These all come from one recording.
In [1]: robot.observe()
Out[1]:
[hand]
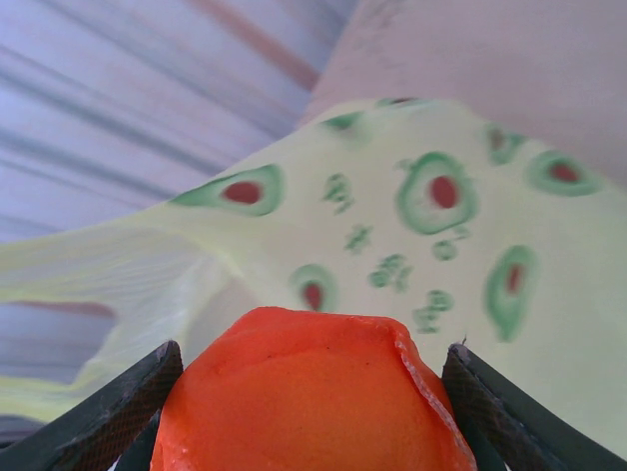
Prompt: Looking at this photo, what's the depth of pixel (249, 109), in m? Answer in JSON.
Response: {"estimate_m": 0.683}

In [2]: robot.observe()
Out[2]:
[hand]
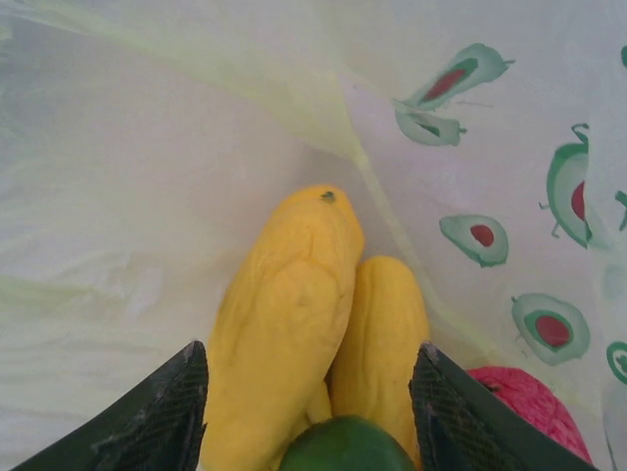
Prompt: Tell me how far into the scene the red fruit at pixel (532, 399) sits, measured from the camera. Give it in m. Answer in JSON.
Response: {"estimate_m": 0.172}

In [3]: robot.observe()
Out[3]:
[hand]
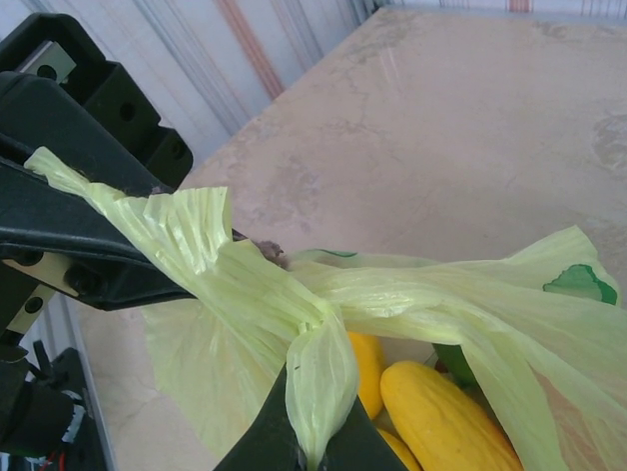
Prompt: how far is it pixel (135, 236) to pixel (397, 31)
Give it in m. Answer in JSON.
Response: {"estimate_m": 0.663}

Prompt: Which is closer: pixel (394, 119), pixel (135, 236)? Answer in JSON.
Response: {"estimate": "pixel (135, 236)"}

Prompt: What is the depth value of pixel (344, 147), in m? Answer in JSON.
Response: {"estimate_m": 0.514}

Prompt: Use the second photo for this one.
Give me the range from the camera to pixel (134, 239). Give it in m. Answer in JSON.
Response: {"estimate_m": 0.249}

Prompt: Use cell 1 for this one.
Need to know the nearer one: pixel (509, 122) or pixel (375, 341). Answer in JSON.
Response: {"estimate": "pixel (375, 341)"}

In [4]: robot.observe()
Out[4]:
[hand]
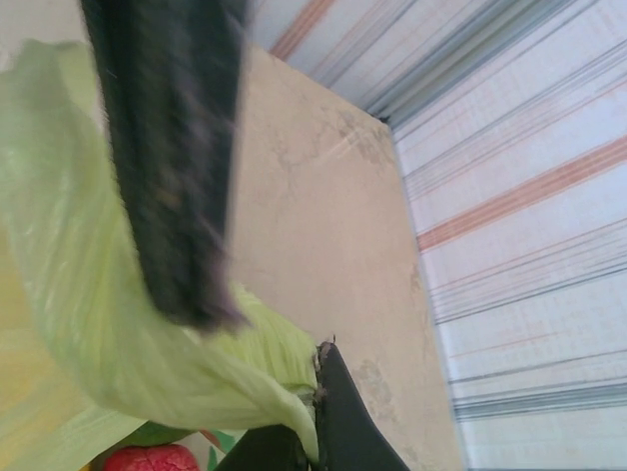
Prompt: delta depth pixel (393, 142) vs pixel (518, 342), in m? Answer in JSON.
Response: {"estimate_m": 0.242}

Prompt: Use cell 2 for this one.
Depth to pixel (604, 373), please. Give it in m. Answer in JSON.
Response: {"estimate_m": 0.275}

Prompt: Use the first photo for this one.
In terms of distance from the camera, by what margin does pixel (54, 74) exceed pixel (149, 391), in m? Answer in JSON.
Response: {"estimate_m": 0.438}

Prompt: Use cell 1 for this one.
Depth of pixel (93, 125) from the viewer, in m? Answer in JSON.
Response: {"estimate_m": 0.559}

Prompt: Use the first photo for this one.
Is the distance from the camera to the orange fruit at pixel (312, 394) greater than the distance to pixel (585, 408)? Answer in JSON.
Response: {"estimate": false}

